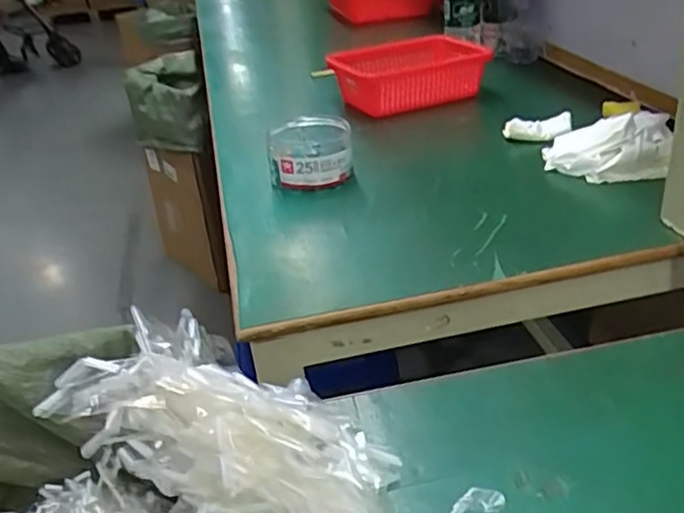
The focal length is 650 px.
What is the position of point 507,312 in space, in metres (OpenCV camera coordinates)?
(0.148, 0.050, 0.578)

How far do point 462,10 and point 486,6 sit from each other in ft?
0.172

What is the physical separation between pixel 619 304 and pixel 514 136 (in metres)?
0.338

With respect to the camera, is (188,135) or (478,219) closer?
(478,219)

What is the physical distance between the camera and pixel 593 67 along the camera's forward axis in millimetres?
1080

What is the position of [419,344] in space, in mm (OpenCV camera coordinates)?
(69, 78, 579)

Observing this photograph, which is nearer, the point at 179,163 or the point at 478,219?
the point at 478,219

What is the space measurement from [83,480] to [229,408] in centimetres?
45.3

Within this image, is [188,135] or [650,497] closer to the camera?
[650,497]

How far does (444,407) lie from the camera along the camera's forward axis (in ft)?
1.401

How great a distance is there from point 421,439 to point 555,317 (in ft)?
0.812

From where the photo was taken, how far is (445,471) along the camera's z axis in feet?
1.244

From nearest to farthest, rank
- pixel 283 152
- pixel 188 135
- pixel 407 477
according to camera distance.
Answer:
pixel 407 477
pixel 283 152
pixel 188 135

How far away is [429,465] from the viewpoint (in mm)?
383

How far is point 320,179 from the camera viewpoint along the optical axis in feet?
2.449

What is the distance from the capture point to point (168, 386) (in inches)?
13.06

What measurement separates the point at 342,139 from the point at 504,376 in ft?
1.299

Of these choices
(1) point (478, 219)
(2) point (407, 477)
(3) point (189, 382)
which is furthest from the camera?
(1) point (478, 219)

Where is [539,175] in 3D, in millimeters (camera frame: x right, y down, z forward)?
(237, -98, 776)

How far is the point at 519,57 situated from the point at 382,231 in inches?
30.72

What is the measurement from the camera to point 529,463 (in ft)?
1.244

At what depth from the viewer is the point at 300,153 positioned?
74.3 centimetres

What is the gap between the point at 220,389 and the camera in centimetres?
33.5
